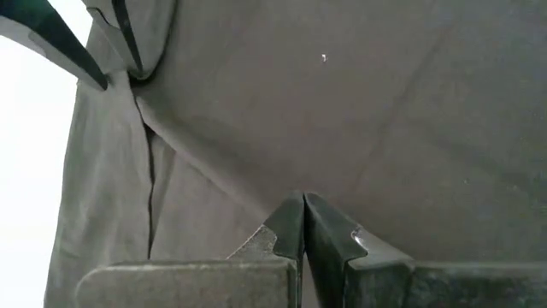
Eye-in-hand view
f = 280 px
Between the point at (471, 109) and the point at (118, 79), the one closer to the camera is the point at (471, 109).
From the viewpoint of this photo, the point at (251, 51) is 17.0 cm away.
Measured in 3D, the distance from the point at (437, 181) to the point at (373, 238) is 7.2 cm.
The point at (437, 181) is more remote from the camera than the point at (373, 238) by 5.4 cm.
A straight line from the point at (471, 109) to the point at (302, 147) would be 7.9 cm long.
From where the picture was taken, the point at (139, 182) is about 21.2 cm away.
